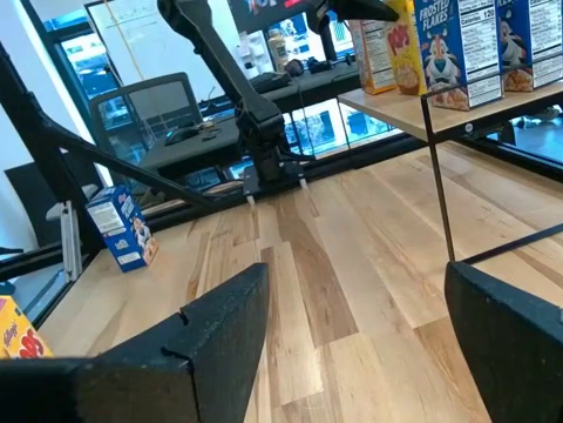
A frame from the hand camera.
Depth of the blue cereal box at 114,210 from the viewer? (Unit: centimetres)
approx. 56.2 centimetres
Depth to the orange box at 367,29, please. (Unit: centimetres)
approx. 55.9 centimetres
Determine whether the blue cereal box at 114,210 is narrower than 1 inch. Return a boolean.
false
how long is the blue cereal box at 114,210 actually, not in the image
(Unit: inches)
approx. 5.1 inches
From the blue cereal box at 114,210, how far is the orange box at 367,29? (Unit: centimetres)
approx. 46.0 centimetres
